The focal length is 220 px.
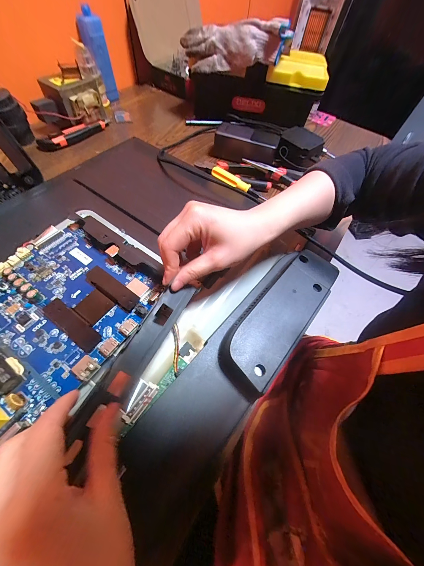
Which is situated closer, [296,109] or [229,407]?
[229,407]

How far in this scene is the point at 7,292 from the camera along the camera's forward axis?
0.24 m

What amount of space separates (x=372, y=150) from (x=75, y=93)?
1.765 feet

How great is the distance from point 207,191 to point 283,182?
0.17 meters

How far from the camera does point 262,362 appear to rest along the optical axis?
209 mm

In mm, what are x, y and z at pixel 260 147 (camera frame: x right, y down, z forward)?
(96, -266, 437)

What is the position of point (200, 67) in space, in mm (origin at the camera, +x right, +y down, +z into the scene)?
(-23, -422, 435)

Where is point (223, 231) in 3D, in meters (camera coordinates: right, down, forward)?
(0.011, -0.046, 0.199)

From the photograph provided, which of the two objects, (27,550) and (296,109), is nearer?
(27,550)

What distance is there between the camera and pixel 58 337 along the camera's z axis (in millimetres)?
218

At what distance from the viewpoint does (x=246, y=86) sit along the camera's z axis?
46.8cm

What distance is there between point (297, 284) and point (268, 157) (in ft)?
1.08

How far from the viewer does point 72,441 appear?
0.508 feet

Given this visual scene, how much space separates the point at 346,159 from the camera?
0.27m

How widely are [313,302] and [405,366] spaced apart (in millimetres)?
96

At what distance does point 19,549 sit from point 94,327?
156mm

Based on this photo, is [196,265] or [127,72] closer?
[196,265]

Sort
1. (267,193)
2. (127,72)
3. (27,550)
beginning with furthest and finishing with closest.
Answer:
1. (127,72)
2. (267,193)
3. (27,550)

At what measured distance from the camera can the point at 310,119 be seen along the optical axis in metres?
0.56

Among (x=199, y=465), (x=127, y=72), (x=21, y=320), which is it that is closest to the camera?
(x=199, y=465)

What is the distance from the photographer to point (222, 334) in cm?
24.8

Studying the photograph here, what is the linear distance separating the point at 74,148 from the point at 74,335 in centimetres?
43.0

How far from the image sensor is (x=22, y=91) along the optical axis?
886mm
